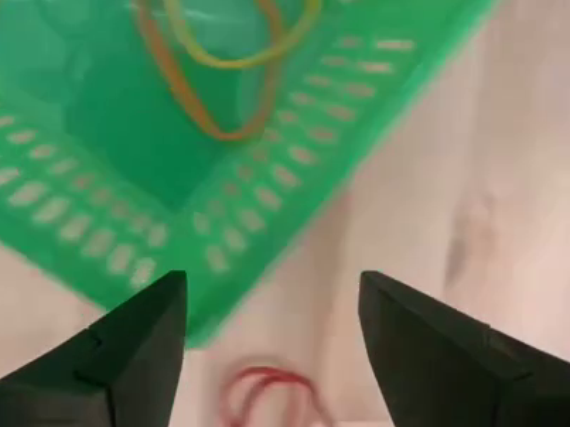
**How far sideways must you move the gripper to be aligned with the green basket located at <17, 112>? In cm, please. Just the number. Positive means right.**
-8

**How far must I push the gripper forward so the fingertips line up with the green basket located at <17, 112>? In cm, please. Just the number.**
5

